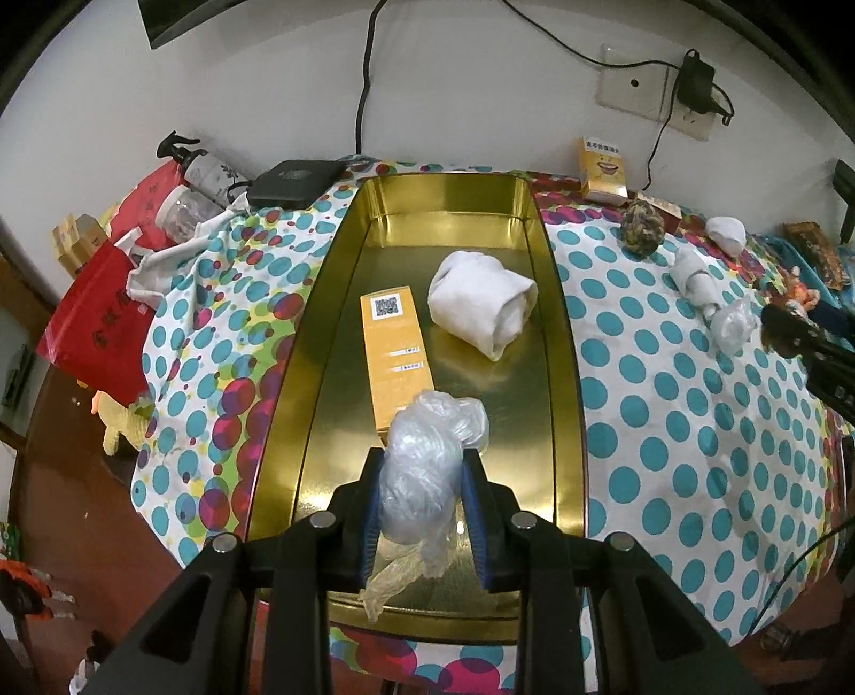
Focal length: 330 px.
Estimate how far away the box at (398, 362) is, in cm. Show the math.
Real size ≈ 3.0 cm
Edge pixels: (367, 367), (426, 359)
Apparent size = √((426 - 367)² + (367 - 359)²) = 60 px
Depth = focal length · real size / apparent size = 330 · 3.0 / 60 = 16.5 cm
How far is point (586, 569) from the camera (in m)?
0.060
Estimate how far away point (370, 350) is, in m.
0.165
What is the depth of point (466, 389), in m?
0.208
